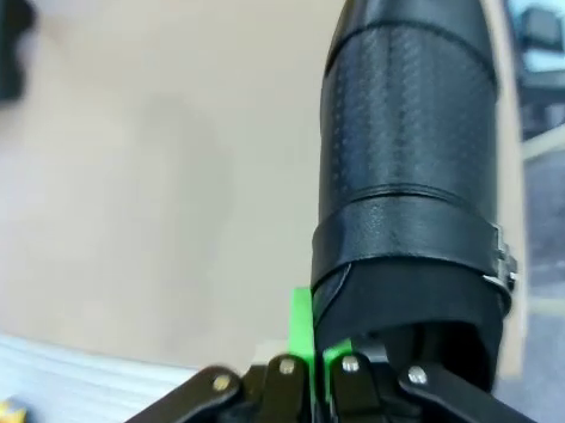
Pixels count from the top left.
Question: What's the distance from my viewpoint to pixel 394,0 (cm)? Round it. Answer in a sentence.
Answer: The range from the camera to pixel 394,0 is 16 cm.

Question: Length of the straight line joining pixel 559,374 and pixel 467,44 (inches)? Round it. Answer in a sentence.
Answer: The vector from pixel 559,374 to pixel 467,44 has a length of 55 in.

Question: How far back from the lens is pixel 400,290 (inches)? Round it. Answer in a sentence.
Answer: Pixel 400,290 appears at a camera distance of 5 in.

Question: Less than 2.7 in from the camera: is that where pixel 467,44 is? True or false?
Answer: false

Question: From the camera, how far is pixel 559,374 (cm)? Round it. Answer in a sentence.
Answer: Seen from the camera, pixel 559,374 lies at a depth of 112 cm.

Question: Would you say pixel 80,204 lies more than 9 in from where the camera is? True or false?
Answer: true

